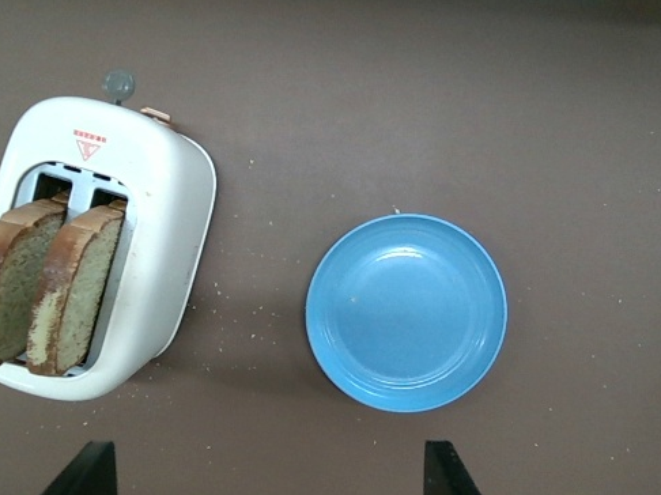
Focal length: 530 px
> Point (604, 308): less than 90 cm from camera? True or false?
True.
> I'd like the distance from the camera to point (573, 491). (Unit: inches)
22.3 in.
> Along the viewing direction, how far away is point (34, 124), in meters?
0.361 m.
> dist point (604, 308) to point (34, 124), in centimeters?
55.2 cm.
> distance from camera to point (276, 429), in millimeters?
544 mm.
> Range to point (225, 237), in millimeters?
531 mm.
